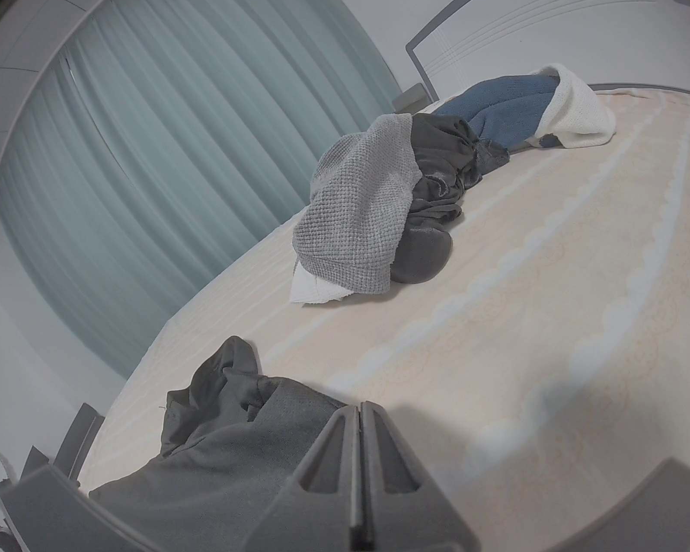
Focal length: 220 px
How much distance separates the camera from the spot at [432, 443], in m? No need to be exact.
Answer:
Approximately 0.08 m
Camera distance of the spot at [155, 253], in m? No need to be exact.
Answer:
Approximately 1.29 m
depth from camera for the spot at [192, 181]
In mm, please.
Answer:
Approximately 1179 mm
